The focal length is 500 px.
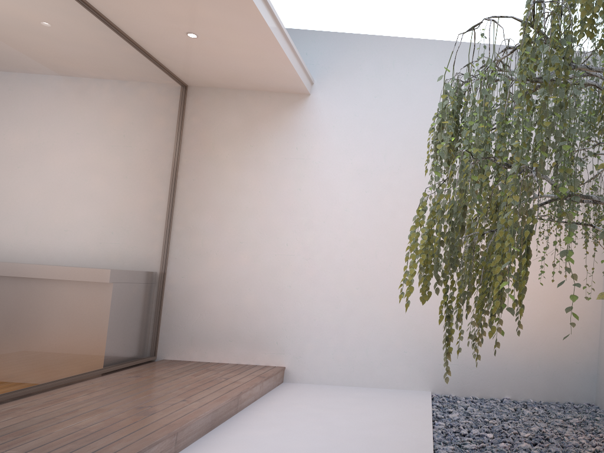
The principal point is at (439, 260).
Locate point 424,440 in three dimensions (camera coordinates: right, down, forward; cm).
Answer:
(-8, 109, 300)

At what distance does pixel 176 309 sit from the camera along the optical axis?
4393mm

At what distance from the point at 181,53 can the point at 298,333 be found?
245 cm

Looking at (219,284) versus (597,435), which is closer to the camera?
(597,435)

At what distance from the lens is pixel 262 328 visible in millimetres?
4404

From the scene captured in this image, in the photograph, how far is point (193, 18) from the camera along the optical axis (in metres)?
3.30

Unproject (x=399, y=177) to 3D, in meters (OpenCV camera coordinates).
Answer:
(-0.40, -0.75, 4.51)

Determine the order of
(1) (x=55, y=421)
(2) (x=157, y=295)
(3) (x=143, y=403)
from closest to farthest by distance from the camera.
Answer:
(1) (x=55, y=421)
(3) (x=143, y=403)
(2) (x=157, y=295)

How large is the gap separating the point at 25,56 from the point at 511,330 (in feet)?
12.7

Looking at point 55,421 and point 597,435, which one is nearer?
point 55,421

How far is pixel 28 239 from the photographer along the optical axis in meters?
2.87

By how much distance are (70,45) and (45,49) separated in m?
0.21

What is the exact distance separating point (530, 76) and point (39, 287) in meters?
3.13

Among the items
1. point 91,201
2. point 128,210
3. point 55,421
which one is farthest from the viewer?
point 128,210

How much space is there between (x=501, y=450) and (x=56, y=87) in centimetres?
350

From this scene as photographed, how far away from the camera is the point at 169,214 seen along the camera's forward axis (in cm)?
439

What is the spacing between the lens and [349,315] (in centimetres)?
443

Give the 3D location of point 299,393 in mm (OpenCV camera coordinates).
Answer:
(-1135, 1080, 4026)

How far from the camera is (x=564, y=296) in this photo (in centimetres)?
449

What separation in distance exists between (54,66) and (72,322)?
161 cm

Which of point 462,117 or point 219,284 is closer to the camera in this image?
point 462,117

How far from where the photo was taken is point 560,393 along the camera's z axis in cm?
445

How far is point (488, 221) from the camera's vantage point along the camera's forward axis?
227 cm
